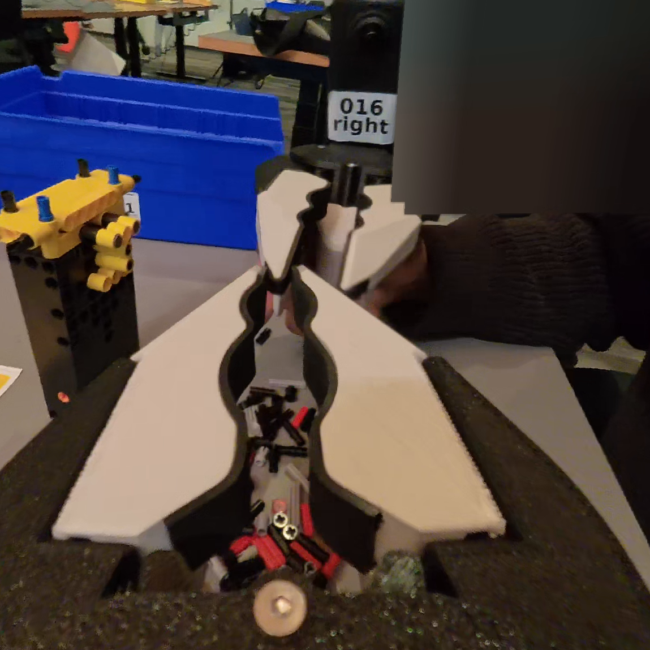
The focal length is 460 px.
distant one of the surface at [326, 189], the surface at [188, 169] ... The surface at [188, 169]
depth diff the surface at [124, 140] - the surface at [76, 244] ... 15.8cm
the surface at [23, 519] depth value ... 6.2cm
